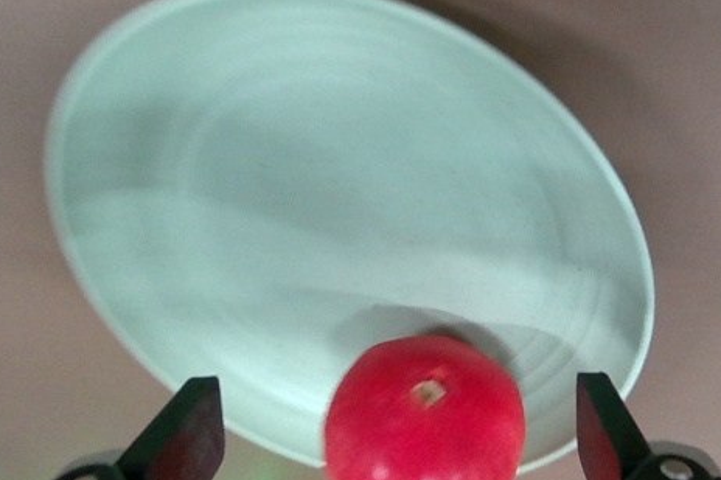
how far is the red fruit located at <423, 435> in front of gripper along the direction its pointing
0.9 inches

